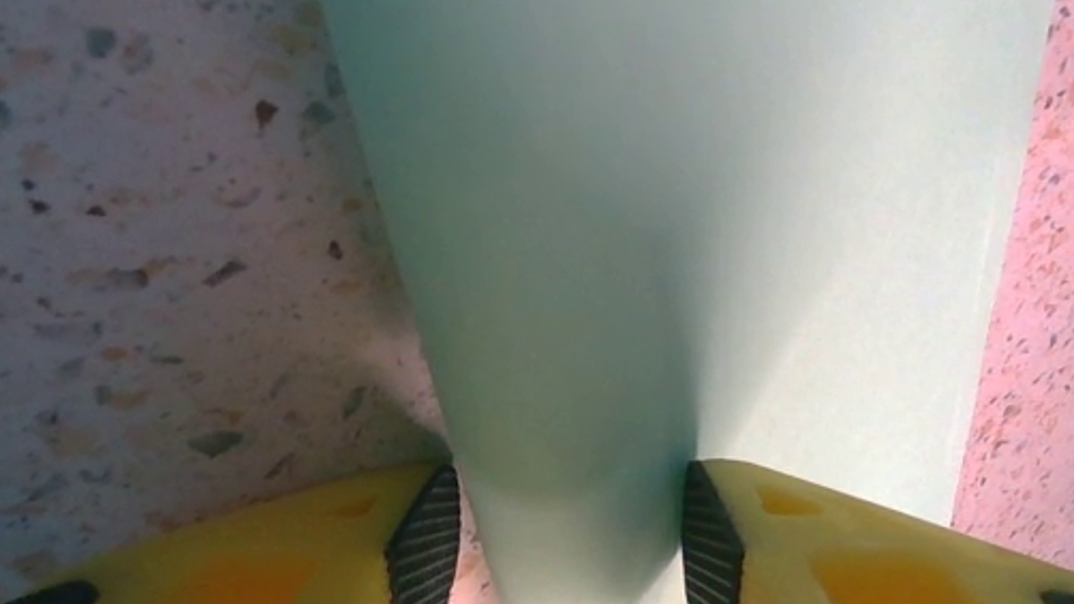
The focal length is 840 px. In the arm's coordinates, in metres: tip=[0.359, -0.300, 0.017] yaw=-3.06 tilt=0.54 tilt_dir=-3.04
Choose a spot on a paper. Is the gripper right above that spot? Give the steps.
Paper: at (681, 65)
Spot straight below the gripper: (555, 487)
Offset right in the picture ~ 0.015 m
Offset up in the picture ~ 0.047 m
Picture right, in the arm's axes = (cos(yaw), sin(yaw)) = (cos(-3.06), sin(-3.06)) = (-0.997, -0.082)
Picture up, in the arm's axes = (-sin(yaw), cos(yaw)) = (0.082, -0.997)
Move = offset right * picture right + offset up * picture up = 0.015 * (-0.997, -0.082) + 0.047 * (0.082, -0.997) = (-0.011, -0.048) m
Target = tip + move = (0.359, -0.300) + (-0.011, -0.048) = (0.348, -0.348) m
Distance to move = sqrt((-0.011)**2 + (-0.048)**2) = 0.049 m
Lined up (within 0.02 m)? 0.049 >= 0.02, so no
